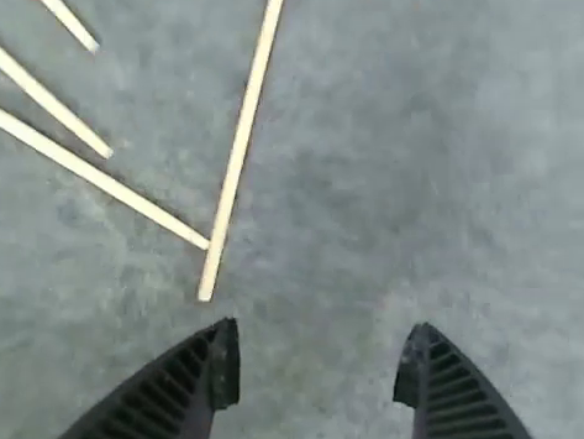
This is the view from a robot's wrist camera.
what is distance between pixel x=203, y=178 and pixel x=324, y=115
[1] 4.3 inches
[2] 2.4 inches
2
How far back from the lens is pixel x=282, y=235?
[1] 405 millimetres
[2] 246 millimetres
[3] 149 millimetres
2
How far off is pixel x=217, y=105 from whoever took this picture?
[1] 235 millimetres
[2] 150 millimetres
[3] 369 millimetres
1
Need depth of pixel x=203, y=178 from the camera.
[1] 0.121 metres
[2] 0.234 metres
2
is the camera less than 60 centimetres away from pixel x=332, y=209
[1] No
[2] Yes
2
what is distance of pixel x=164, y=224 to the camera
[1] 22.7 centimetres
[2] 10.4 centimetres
1
